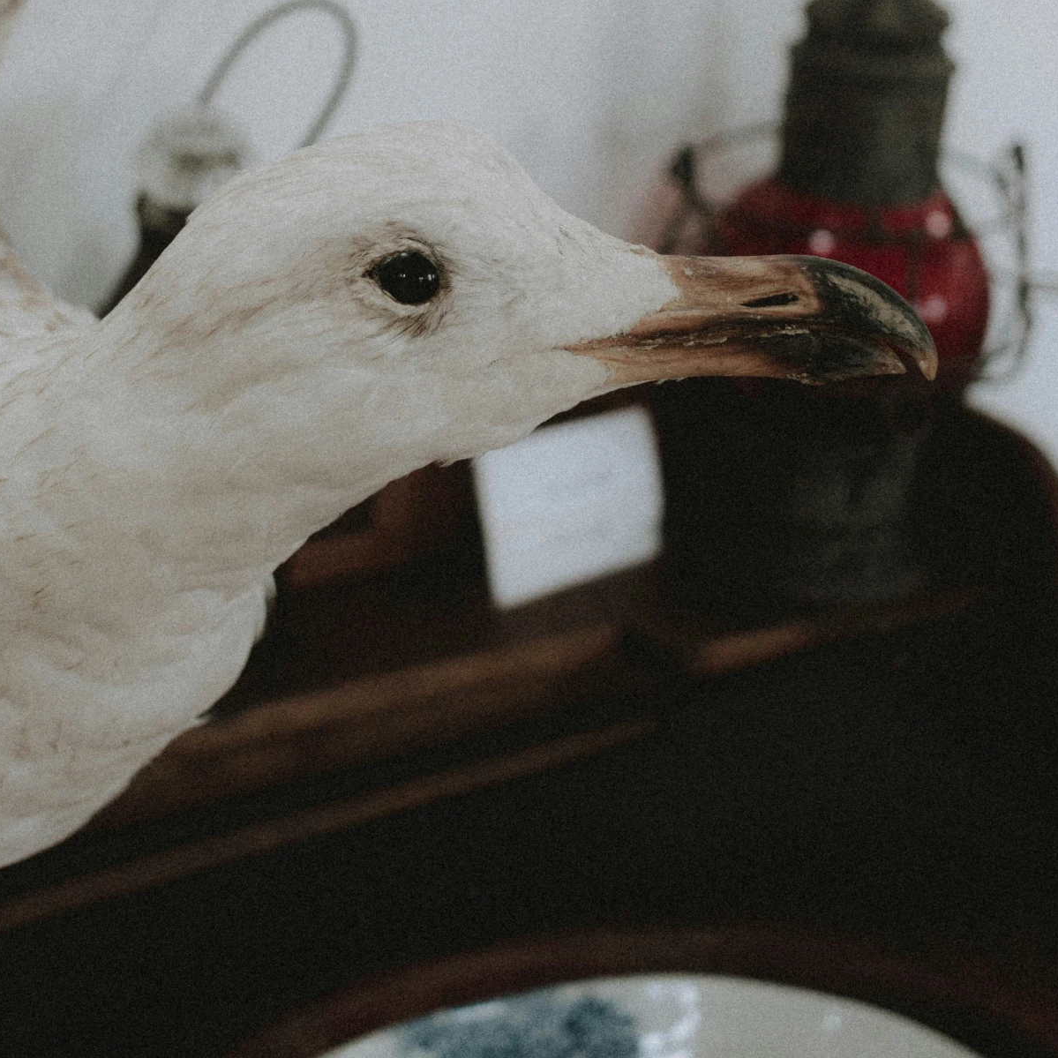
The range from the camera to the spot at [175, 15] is 802 mm.
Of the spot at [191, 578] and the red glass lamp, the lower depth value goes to the spot at [191, 578].
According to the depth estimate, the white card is 822 mm from the camera.
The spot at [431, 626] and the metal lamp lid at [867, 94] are 234 mm apart.
